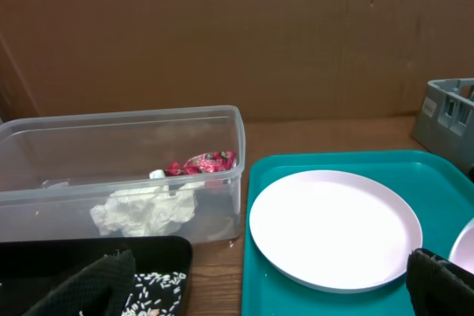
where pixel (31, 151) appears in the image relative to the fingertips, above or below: above
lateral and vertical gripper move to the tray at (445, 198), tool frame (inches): right 9.1, then down 5.6
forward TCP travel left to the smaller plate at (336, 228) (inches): 7.5
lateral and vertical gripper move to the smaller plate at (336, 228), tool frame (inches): right 3.0, then down 5.7
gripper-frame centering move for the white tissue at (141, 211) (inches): left 5.0, then down 3.8
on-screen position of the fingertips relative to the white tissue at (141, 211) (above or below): below
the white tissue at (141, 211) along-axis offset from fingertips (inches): 6.2
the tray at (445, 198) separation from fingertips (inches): 14.4
